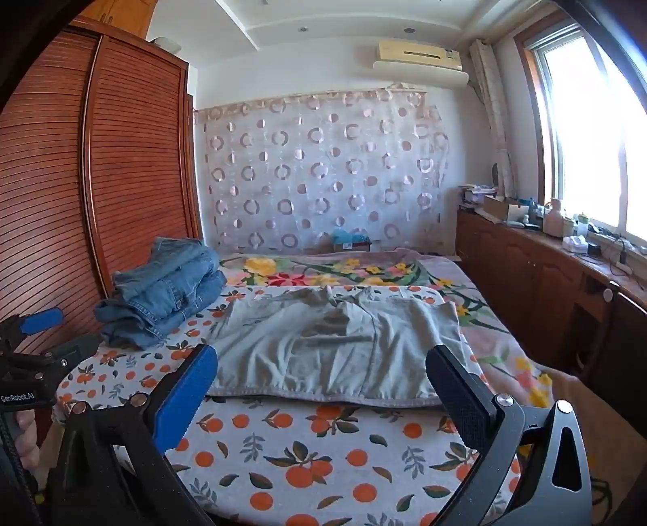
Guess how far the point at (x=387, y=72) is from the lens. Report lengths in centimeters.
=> 155.3cm, roughly.
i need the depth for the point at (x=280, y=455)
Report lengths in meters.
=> 0.179m from the camera.
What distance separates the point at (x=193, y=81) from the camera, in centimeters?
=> About 172.9cm.
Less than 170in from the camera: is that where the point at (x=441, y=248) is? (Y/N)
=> Y
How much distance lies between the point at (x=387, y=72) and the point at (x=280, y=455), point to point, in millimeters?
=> Best guess: 2411mm.
